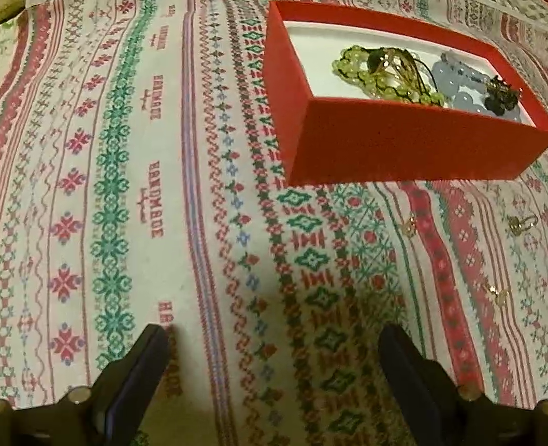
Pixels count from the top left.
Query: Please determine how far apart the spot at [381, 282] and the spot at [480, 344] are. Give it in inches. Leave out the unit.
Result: 2.6
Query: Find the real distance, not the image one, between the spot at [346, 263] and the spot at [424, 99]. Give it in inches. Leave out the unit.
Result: 3.7
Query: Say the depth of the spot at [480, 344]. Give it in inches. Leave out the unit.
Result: 5.2
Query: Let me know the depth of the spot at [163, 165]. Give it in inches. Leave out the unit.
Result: 6.0
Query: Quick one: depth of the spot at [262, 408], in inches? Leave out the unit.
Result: 4.3
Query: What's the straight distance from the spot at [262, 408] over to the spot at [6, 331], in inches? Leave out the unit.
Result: 5.5
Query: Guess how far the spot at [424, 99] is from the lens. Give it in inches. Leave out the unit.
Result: 5.6
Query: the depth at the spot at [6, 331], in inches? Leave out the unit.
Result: 4.6
